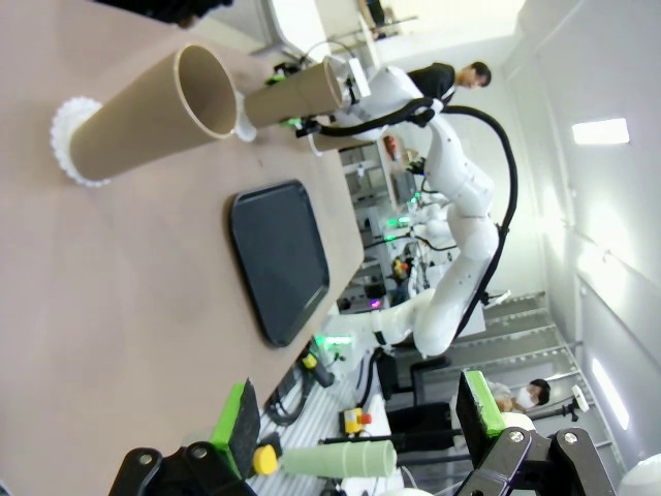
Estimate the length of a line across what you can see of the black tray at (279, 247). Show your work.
True size ≈ 26.4 cm
Edge pixels: (262, 189), (301, 328)
Size in the image = √((301 − 262)² + (328 − 189)²) = 144 px
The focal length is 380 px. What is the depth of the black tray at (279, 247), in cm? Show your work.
Distance = focal length × true size / size in the image = 380 × 26.4 / 144 = 69.7 cm
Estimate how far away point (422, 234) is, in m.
2.72
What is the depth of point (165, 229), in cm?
41.9
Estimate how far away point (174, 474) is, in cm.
8.3
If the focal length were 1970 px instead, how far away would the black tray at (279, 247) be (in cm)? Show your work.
Distance = focal length × true size / size in the image = 1970 × 26.4 / 144 = 361.2 cm
